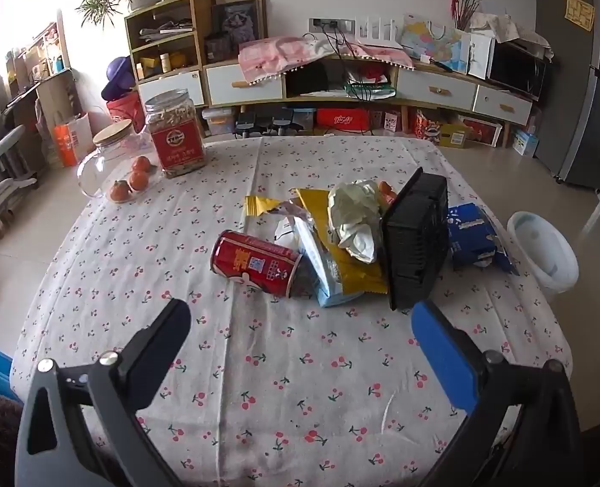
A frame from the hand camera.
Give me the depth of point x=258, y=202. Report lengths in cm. 24.5 centimetres
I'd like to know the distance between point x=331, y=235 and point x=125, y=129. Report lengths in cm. 39.4 centimetres
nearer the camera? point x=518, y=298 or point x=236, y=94 point x=518, y=298
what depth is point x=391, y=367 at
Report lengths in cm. 21.7 centimetres
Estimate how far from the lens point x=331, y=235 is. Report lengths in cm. 24.8 centimetres
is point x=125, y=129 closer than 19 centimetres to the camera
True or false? false
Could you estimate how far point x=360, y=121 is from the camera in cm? 124.6 centimetres
